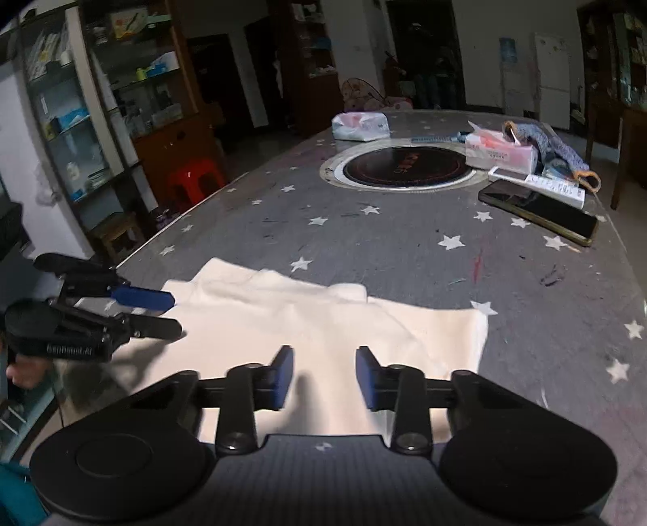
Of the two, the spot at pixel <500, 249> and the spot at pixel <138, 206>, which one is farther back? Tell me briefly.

The spot at pixel <138, 206> is farther.

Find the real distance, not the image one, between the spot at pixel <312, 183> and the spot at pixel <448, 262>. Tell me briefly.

It comes to 298 mm.

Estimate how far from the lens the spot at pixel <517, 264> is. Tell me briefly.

Roughly 244 mm from the viewpoint.

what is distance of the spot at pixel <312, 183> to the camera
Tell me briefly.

Estimated at 487 mm.

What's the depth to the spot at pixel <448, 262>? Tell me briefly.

266 mm.

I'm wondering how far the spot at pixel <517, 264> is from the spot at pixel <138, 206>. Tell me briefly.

roughly 1775 mm

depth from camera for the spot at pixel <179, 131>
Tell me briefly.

Depth: 1870 mm.

